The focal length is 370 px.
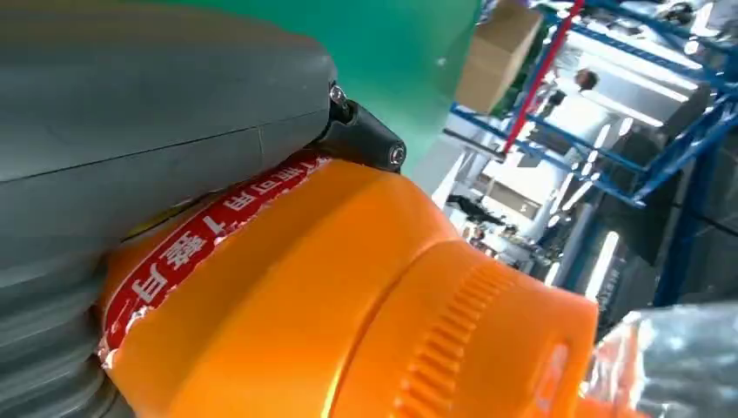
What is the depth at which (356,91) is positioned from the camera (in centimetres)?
55.5

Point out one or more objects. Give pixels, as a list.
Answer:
- bottle (331, 305)
